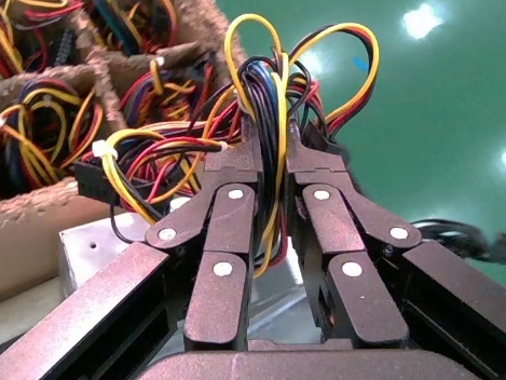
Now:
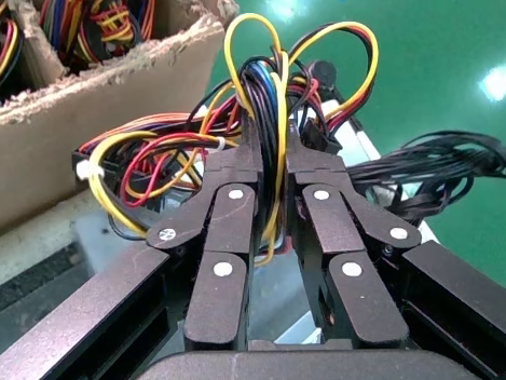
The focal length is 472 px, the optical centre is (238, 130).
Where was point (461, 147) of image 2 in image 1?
[448, 233]
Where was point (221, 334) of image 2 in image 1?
on the gripper
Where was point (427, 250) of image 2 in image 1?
on the gripper
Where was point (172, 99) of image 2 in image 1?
hidden
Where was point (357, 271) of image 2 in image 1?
on the gripper
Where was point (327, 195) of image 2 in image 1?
on the gripper
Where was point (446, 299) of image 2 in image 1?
on the gripper
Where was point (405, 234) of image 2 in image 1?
on the gripper
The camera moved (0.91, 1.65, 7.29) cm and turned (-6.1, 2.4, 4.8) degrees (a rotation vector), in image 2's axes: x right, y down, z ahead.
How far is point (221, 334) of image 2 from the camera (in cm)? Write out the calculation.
Match in image 1: it moves with the camera, so can't triangulate
Depth ≈ 7.4 cm
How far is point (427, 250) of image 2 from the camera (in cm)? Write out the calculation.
Match in image 1: it moves with the camera, so can't triangulate
Depth ≈ 9.4 cm
